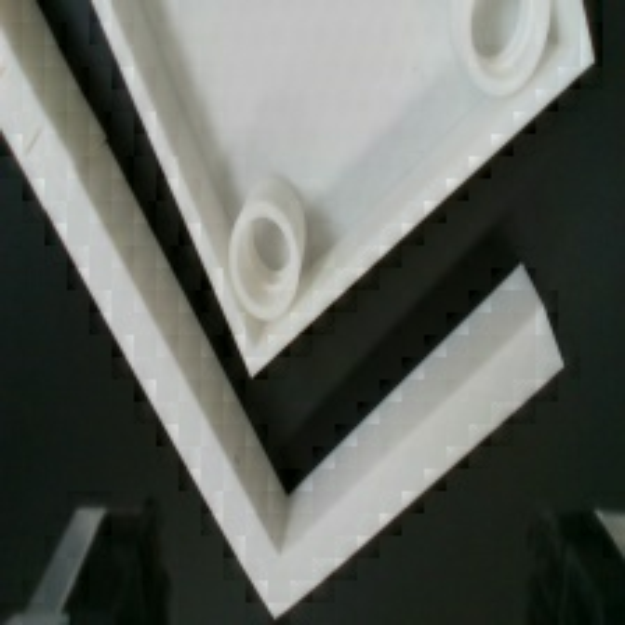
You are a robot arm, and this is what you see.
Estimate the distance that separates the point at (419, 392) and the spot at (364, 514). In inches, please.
2
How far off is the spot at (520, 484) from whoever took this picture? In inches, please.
10
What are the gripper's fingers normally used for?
Grasping and holding objects
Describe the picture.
A white tray-like part with raised rings at its corners sits beside a separate white V-shaped piece on a dark surface, with gripper fingers at the bottom edges.
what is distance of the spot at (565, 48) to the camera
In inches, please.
6
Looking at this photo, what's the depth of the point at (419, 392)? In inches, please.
9
